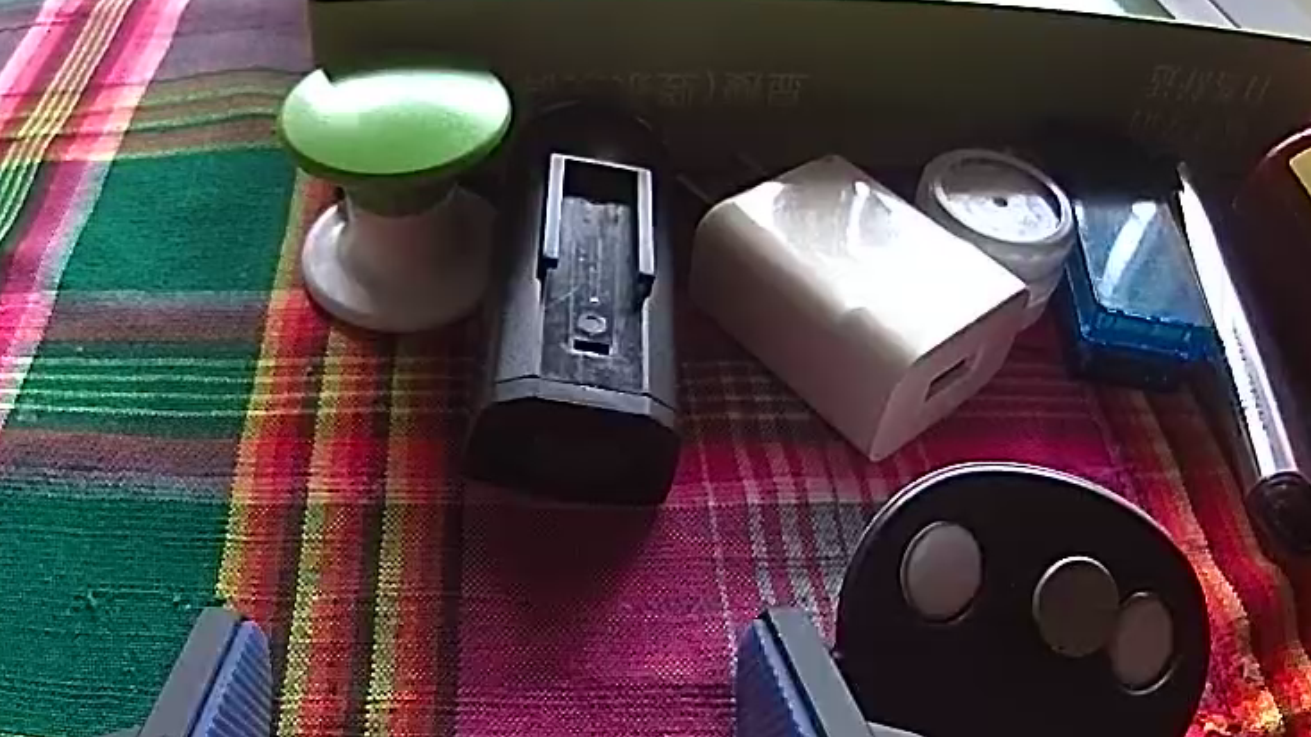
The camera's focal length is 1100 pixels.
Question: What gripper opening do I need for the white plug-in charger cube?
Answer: Around 4.4 cm

